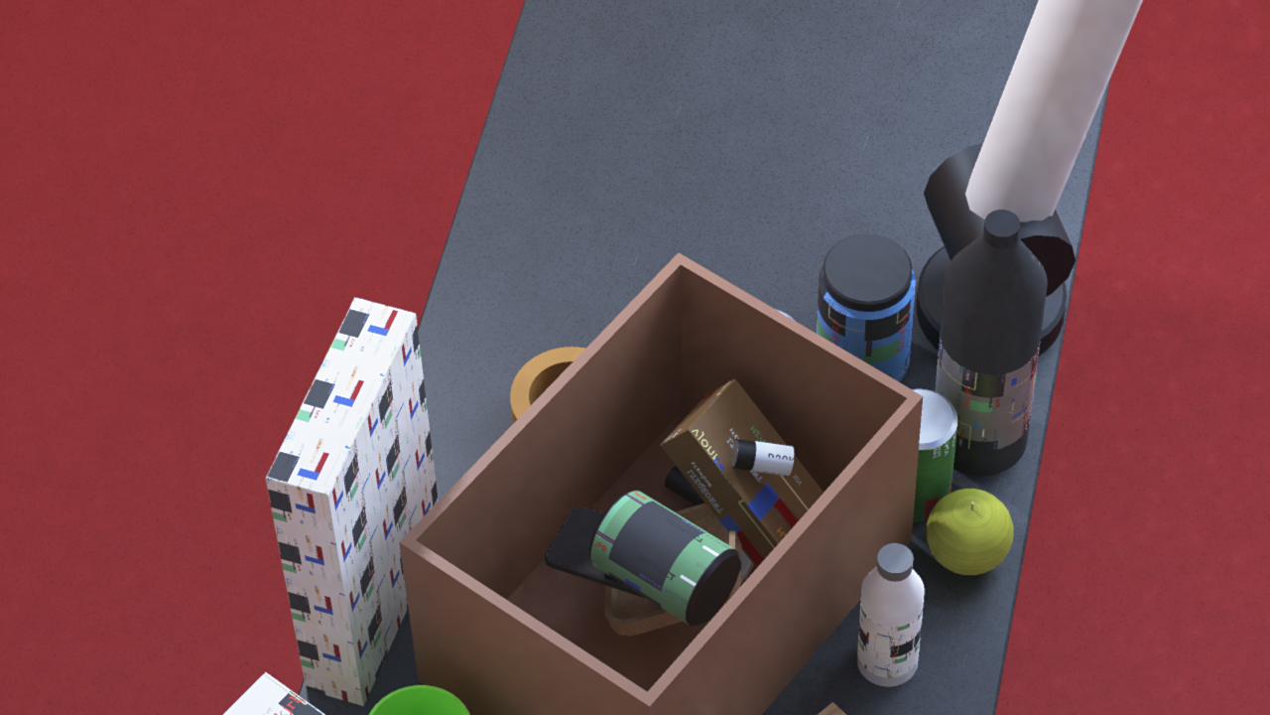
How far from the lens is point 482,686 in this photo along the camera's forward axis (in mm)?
2825

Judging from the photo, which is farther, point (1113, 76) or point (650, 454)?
point (1113, 76)

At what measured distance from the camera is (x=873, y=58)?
3334 millimetres

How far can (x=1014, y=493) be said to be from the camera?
301.5cm

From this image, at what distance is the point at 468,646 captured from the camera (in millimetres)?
2786

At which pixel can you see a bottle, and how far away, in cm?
(991, 345), 286.9 cm

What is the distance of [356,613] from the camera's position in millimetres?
2799

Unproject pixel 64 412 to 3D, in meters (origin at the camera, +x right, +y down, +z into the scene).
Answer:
(-0.722, 0.070, 4.208)

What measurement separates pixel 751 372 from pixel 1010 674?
44.02 inches

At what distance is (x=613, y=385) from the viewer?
2913 mm

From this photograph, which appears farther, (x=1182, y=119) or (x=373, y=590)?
(x=1182, y=119)

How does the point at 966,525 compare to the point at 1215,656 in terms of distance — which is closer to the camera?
the point at 966,525

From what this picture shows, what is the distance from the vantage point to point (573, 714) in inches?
107.89

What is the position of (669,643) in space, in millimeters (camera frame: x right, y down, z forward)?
(30, 251, 2924)

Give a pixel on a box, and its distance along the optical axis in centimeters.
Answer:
[353, 498], 270.4 centimeters

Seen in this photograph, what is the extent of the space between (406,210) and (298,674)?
722 mm

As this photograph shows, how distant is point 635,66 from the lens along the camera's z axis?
10.940 ft

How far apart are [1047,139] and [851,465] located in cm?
35.3

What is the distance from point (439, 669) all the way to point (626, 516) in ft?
0.745
